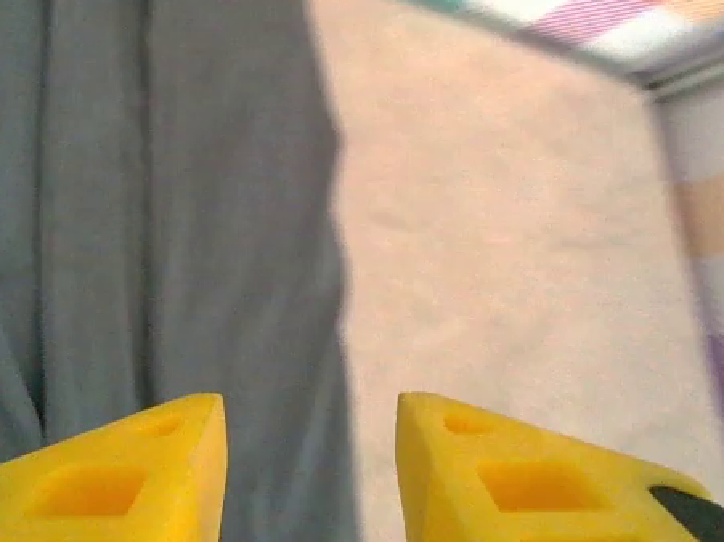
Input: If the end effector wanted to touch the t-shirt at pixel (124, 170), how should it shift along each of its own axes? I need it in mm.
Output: left 96 / down 66 / forward 237
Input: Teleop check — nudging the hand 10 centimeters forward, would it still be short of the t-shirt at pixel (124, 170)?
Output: Yes
